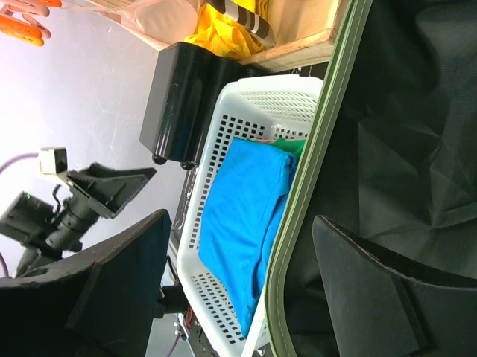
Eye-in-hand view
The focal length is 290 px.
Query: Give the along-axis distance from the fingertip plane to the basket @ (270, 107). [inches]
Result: 11.7 in
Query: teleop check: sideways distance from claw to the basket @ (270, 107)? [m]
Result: Right by 0.048 m
